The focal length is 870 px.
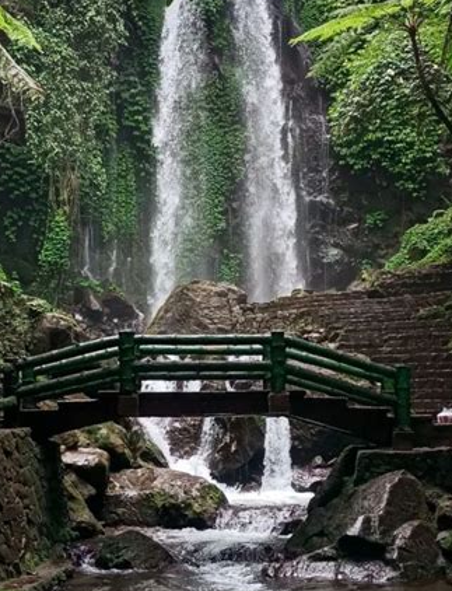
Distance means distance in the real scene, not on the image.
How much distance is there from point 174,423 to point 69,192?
821 centimetres

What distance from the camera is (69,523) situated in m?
10.7

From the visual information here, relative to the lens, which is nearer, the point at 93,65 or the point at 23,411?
the point at 23,411

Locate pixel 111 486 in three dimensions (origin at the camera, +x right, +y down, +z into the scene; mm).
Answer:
(-1643, 2732, 12630)

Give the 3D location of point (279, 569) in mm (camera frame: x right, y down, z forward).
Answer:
(556, 2853, 9233)

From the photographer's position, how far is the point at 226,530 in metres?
11.8

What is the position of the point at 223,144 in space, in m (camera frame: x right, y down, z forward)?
(-0.08, -4.51, 25.91)

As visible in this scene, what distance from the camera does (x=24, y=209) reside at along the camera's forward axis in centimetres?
2235

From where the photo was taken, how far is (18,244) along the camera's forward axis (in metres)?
22.4

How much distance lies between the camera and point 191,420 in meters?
16.3

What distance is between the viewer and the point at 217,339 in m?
10.2

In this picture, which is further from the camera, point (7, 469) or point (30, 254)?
point (30, 254)

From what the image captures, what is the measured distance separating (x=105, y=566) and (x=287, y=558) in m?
2.03

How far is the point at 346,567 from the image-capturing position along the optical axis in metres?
8.90

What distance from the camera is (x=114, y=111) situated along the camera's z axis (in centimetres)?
2499

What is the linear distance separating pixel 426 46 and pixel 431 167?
360 inches

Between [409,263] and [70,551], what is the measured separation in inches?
468

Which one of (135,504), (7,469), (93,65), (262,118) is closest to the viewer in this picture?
(7,469)

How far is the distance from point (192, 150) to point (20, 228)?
6.05m

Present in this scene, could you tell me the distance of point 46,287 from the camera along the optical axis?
72.2ft

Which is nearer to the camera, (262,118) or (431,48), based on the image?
(431,48)

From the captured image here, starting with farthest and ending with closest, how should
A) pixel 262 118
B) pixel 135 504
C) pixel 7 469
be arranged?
1. pixel 262 118
2. pixel 135 504
3. pixel 7 469

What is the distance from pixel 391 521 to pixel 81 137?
14.4 metres
